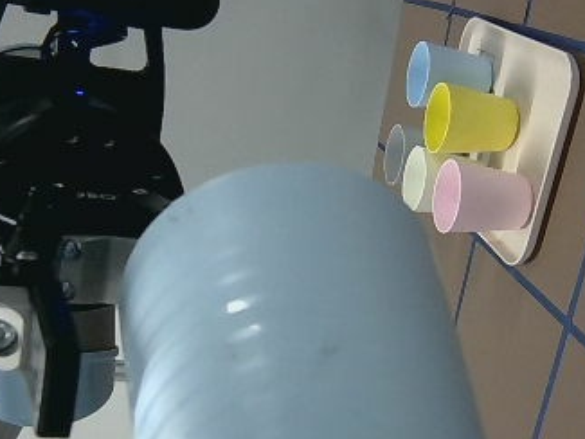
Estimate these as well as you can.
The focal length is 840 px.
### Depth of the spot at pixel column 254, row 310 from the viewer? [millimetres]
139 mm.

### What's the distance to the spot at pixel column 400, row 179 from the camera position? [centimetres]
112 cm.

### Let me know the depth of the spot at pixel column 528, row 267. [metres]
0.87 m.

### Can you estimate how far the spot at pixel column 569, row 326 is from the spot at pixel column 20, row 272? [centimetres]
66 cm.

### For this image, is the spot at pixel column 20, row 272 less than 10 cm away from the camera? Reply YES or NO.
NO.

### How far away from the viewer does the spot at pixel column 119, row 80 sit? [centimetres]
29 cm.

